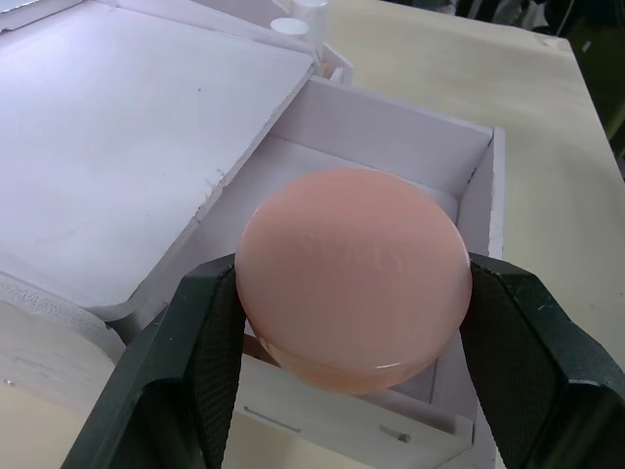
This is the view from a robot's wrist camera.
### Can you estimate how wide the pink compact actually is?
5.5 cm.

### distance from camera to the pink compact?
8.6 cm.

